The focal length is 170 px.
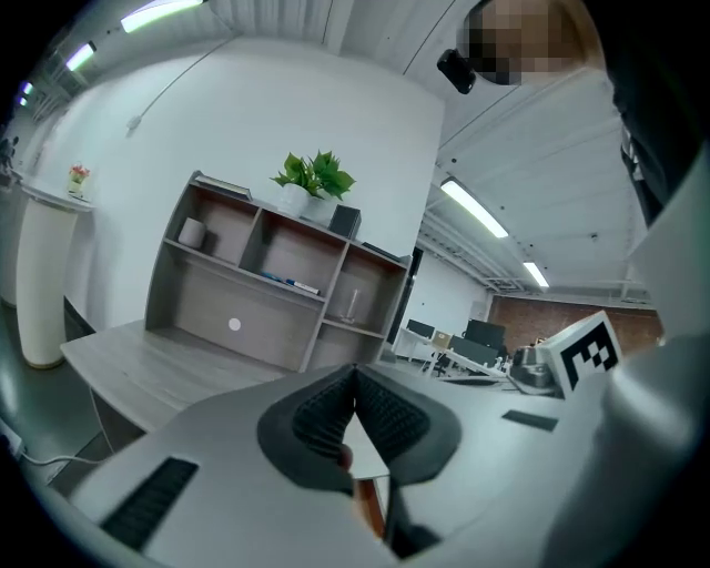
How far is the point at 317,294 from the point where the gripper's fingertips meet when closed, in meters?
0.49

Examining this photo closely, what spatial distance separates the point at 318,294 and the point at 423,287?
11.845ft

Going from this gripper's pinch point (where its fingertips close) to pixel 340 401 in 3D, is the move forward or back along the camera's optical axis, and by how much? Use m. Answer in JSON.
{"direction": "back", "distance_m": 0.022}

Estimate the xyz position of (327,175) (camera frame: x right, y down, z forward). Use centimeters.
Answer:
(-8.4, -35.4, 49.3)

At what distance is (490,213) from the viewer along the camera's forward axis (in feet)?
4.97

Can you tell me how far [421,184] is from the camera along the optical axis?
777 mm

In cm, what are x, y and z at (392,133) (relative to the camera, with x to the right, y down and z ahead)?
(21.3, -82.3, 72.5)

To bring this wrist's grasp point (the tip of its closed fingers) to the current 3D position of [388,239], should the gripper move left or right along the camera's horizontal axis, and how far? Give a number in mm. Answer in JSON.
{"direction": "right", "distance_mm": 151}

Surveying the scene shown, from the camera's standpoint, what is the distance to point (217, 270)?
527 millimetres

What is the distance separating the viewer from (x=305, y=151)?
0.61 metres

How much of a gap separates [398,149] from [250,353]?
47.47 inches

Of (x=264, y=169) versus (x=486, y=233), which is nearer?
(x=264, y=169)

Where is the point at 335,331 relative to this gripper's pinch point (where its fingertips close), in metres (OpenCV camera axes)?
(-0.082, 0.146, 0.563)

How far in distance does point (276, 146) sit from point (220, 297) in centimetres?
68.3

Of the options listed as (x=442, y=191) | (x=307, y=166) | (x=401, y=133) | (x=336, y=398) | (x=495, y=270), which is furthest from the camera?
(x=495, y=270)

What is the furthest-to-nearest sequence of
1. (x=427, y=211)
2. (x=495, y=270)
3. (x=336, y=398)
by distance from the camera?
(x=495, y=270), (x=427, y=211), (x=336, y=398)

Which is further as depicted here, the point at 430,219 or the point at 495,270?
the point at 495,270

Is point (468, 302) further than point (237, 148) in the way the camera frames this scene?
Yes

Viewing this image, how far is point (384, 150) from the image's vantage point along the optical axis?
2.339 feet

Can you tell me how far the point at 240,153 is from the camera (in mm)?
537

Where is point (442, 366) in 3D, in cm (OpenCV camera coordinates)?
(187.7, 177.6, 308.2)

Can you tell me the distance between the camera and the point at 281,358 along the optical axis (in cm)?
61.4

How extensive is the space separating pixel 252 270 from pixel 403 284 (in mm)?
577

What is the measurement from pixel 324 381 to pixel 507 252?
402.9cm

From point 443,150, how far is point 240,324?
233.6cm

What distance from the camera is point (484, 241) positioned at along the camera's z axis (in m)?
2.67

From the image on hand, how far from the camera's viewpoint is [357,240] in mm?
686
